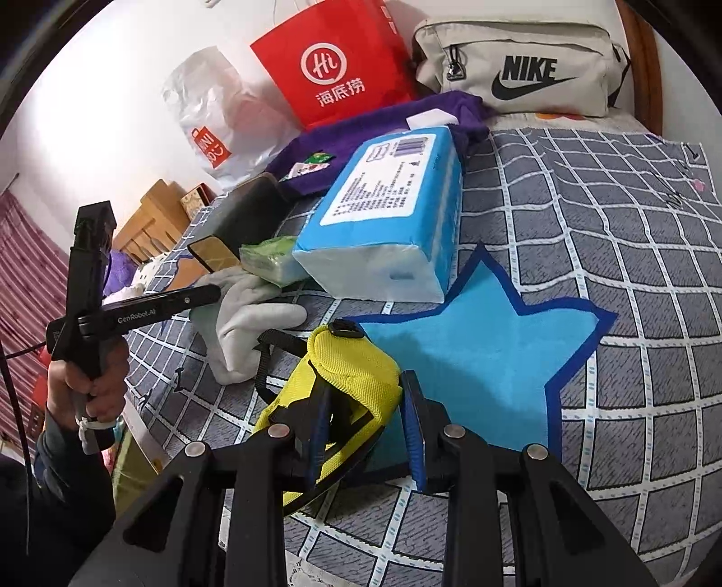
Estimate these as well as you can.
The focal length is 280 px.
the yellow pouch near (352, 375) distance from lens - 0.102 m
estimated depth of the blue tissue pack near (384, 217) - 0.150 m
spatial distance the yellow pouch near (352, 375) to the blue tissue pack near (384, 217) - 0.091 m
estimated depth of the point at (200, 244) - 0.269 m
